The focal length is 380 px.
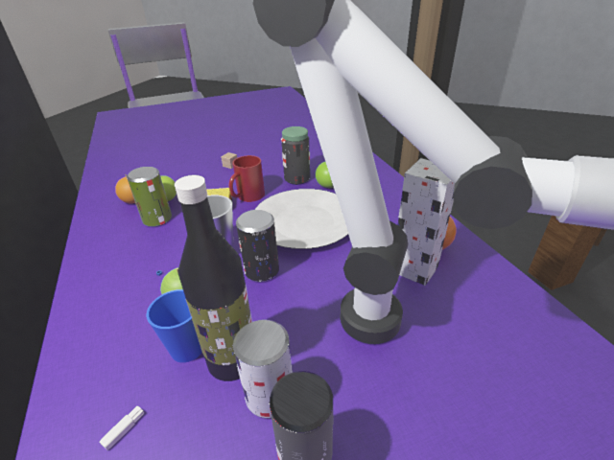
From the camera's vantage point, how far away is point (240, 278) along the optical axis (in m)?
0.455

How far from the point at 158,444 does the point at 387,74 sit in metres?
0.506

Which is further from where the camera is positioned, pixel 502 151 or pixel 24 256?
pixel 24 256

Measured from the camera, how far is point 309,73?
394 millimetres

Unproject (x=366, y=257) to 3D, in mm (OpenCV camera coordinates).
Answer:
(78, 36, 490)

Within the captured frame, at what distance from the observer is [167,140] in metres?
1.256

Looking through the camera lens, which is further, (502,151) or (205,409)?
(205,409)

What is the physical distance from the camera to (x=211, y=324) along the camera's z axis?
0.463m

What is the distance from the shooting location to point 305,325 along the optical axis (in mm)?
613

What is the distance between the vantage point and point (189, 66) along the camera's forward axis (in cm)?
231.5

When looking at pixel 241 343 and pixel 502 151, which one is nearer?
pixel 502 151

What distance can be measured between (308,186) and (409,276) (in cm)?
39.7

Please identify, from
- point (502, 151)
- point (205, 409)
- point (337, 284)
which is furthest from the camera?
point (337, 284)

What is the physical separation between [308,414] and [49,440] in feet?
1.166

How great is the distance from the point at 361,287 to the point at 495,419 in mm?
236

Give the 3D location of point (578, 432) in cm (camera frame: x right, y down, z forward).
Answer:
(33.5, 25.1, 46.6)

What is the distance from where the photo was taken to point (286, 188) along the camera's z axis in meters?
0.975

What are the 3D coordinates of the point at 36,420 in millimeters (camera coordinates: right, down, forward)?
(-358, 252, 499)

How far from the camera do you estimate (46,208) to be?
1264mm

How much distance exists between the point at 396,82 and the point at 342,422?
0.411 meters

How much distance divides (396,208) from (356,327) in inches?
15.60

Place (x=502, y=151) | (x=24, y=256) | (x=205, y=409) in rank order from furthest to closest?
1. (x=24, y=256)
2. (x=205, y=409)
3. (x=502, y=151)

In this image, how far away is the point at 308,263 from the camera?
2.416 ft
